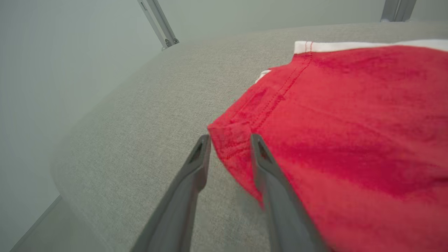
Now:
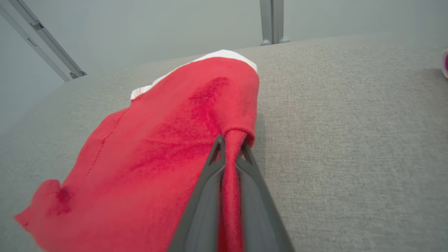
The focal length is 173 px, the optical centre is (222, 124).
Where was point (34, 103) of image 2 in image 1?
[138, 61]
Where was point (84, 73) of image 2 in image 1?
[177, 41]
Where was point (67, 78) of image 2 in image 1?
[163, 44]
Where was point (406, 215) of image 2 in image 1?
out of view
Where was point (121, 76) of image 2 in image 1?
[239, 40]
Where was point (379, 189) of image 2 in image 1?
out of view
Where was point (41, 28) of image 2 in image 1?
out of view
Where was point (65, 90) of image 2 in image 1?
[180, 49]
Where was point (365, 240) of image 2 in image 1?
out of view
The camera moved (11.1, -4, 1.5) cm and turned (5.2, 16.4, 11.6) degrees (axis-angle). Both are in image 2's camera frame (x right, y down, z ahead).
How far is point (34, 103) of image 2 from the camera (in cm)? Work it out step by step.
Same point in image 1: (138, 61)
Lens distortion: too large to triangulate
Depth by eye ≈ 69.6 cm
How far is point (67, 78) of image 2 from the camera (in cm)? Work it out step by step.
Same point in image 1: (163, 44)
Lens distortion: too large to triangulate
Depth by eye ≈ 84.0 cm
